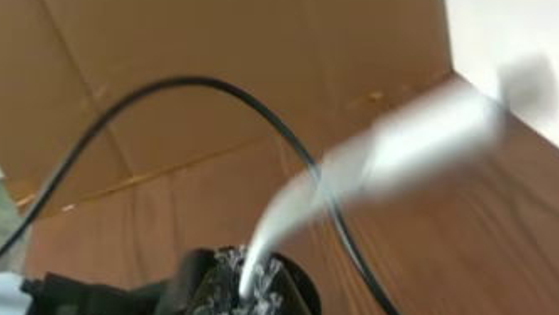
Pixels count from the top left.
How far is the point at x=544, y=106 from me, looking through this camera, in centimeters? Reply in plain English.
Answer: It's about 76.0 cm away.
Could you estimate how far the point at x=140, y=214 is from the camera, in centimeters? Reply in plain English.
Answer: That's 89.6 cm.
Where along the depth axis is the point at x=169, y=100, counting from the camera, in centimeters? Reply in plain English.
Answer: Close to 90.8 cm.
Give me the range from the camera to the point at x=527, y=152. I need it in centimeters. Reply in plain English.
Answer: 77.5 cm, roughly.
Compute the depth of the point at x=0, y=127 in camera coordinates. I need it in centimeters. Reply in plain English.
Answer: It's 86.9 cm away.
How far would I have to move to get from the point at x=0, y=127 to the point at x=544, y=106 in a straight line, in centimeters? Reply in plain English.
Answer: Looks like 82.5 cm.
